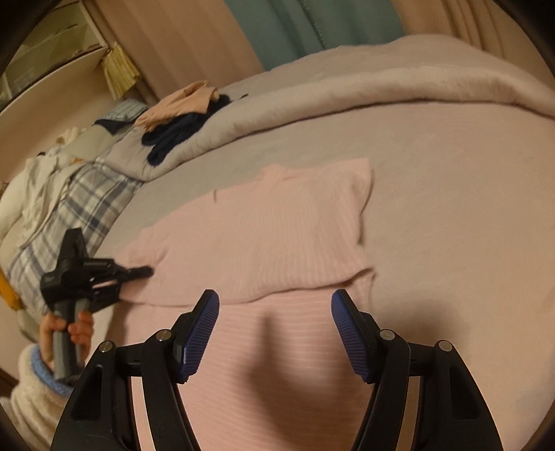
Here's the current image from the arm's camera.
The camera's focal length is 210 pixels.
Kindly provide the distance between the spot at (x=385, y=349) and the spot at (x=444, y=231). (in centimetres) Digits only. 11.5
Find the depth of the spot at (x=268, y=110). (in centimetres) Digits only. 37.5
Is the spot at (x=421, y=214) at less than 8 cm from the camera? No
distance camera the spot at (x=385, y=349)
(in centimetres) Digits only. 6.3
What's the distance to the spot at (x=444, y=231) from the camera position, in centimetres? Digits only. 12.4
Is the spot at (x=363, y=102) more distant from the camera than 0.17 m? Yes
